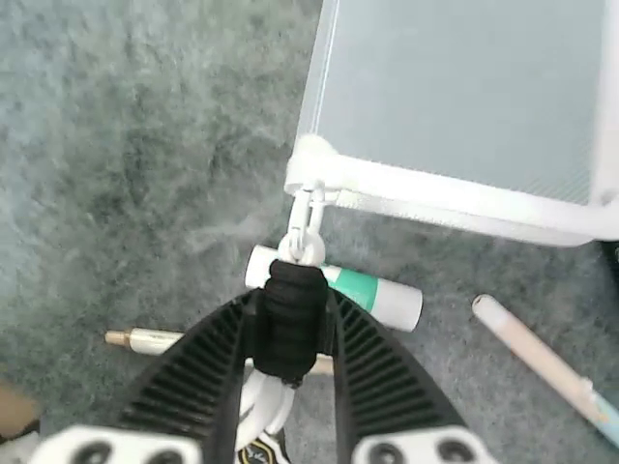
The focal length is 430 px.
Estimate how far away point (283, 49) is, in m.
0.210
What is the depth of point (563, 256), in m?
0.213
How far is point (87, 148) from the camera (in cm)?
21.6
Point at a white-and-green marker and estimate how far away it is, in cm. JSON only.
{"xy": [359, 289], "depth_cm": 20.0}
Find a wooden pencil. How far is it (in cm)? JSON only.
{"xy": [144, 340], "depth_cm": 21.4}
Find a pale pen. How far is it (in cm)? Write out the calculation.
Location: (541, 361)
Opposite edges: (542, 378), (560, 358)
Span in the image = sqrt((560 - 542)^2 + (378 - 358)^2) = 27 px
Actual span: about 1.3 cm
Depth = focal length * actual span / span in the image = 430 * 1.3 / 27 = 20.7 cm
